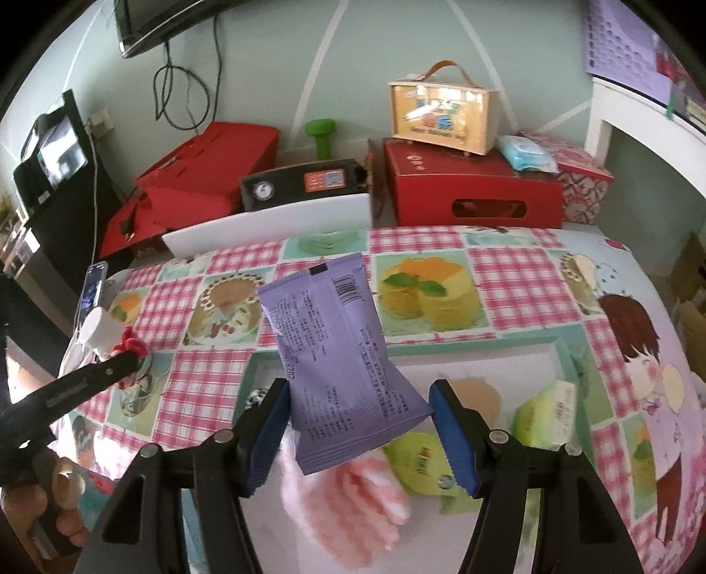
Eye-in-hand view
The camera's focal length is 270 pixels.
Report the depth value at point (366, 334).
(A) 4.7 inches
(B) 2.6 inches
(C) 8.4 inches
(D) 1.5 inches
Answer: (A)
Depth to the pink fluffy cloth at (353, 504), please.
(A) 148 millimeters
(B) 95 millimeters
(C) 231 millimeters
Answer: (A)
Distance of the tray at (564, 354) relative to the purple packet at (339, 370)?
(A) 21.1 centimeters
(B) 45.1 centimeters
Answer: (A)
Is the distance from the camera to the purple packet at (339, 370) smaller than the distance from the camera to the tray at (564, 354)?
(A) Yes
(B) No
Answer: (A)
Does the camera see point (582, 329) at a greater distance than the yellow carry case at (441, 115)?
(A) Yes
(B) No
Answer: (B)
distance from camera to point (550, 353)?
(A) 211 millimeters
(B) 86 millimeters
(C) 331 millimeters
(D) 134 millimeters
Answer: (A)
